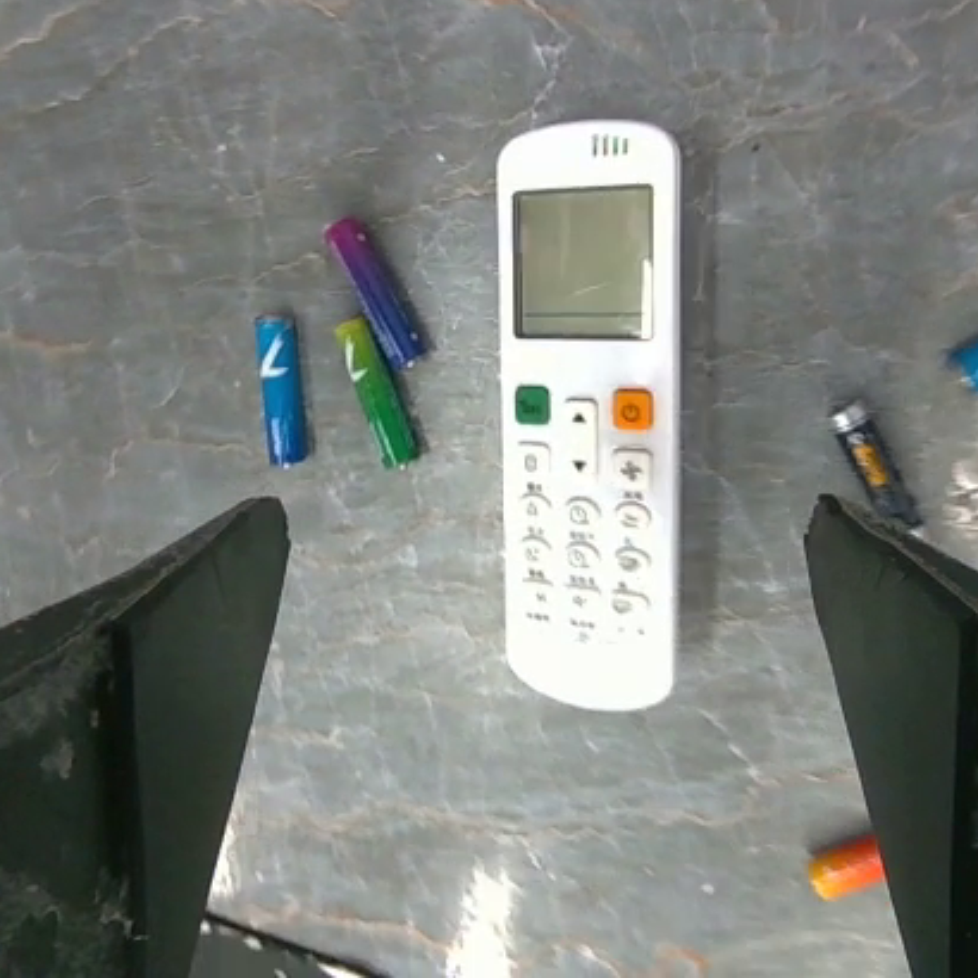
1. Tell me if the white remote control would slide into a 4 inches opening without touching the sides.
Yes
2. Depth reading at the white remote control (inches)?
8.8 inches
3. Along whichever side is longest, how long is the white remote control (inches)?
5.7 inches
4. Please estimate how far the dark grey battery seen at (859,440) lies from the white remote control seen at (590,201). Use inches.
3.4 inches
